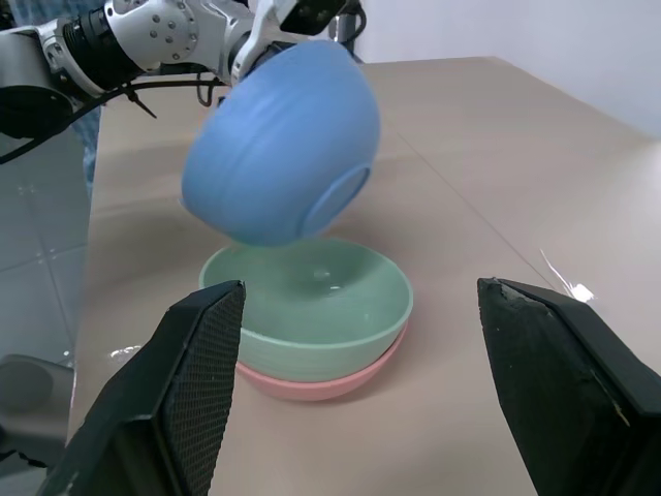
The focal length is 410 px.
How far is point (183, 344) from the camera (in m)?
0.067
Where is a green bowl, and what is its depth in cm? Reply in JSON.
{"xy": [328, 304], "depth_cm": 32.9}
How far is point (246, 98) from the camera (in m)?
0.215
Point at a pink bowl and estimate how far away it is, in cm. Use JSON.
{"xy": [285, 390], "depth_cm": 24.4}
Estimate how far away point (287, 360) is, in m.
0.228
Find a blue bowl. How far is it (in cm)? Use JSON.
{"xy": [283, 155], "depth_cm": 21.8}
